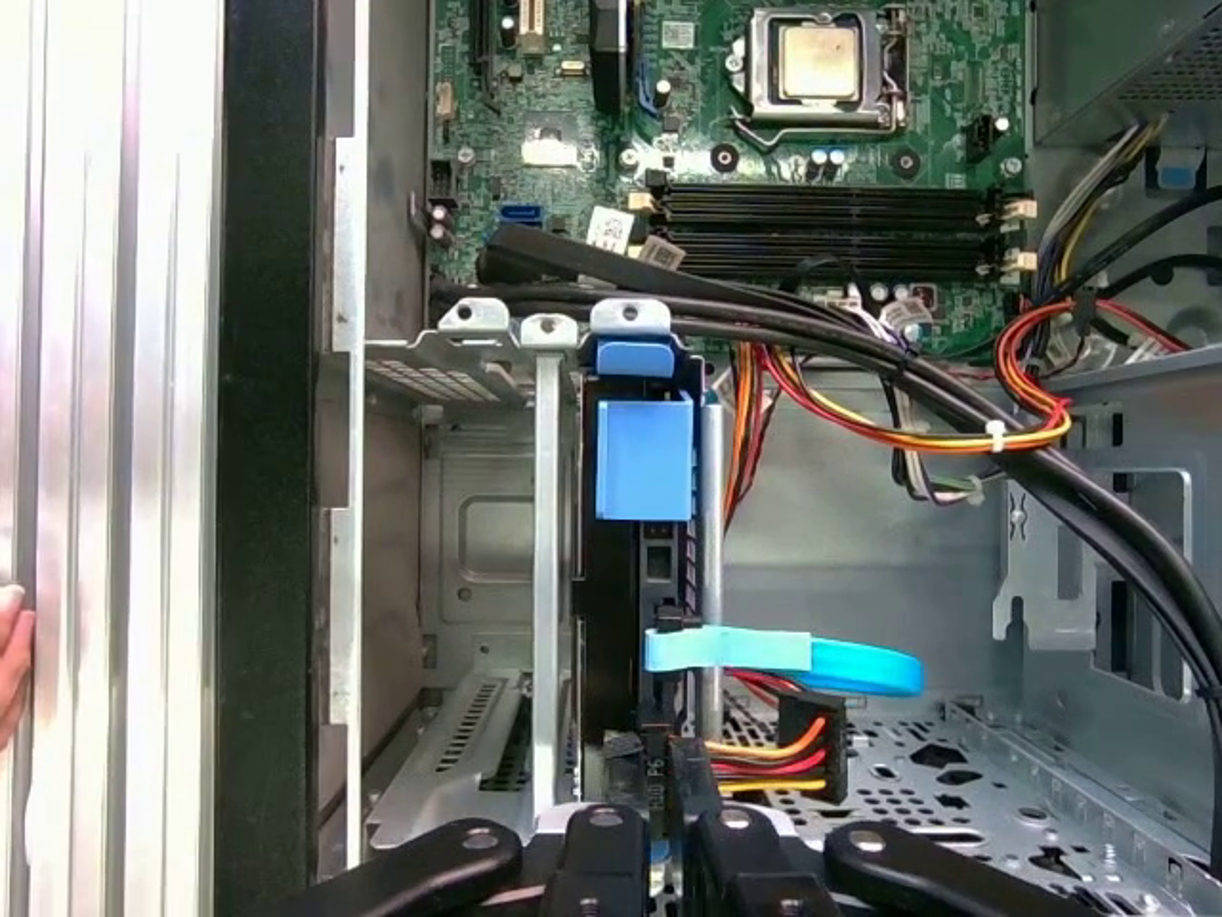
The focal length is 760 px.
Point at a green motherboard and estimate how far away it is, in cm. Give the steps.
Position in the image: (520, 134)
Endpoints: (430, 140), (1024, 140)
Apparent size = 1024 - 430 = 594 px
Physical size: about 24.6 cm
Distance from the camera = focal length * physical size / apparent size = 760 * 24.6 / 594 = 31.5 cm
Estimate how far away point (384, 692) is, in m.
0.248
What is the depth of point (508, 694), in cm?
28.7
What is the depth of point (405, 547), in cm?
28.8
